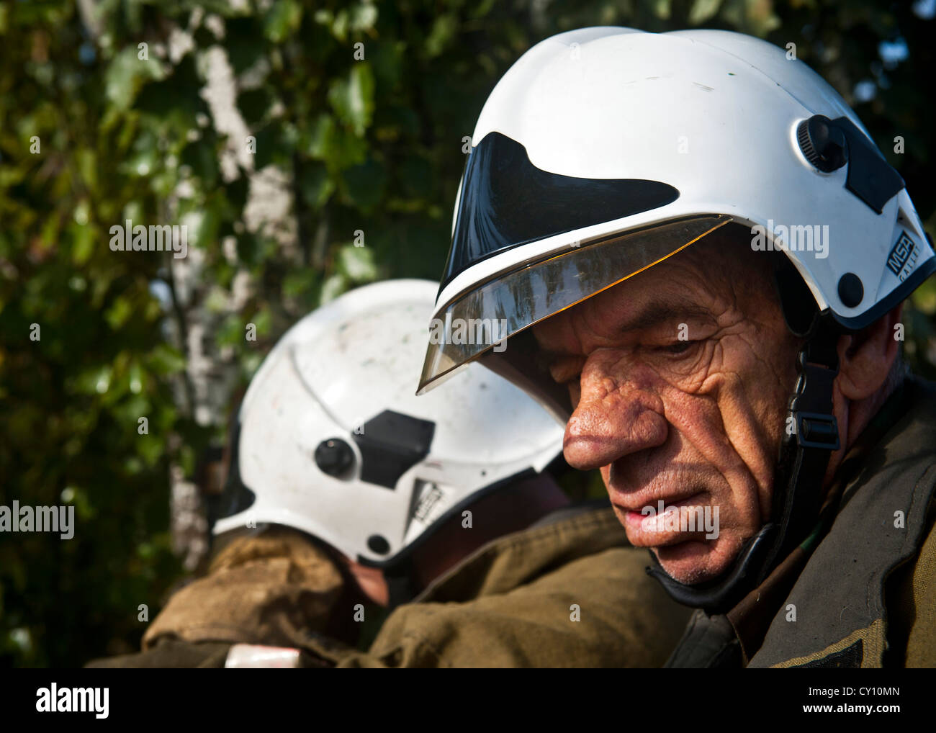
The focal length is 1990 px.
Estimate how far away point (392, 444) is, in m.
1.379
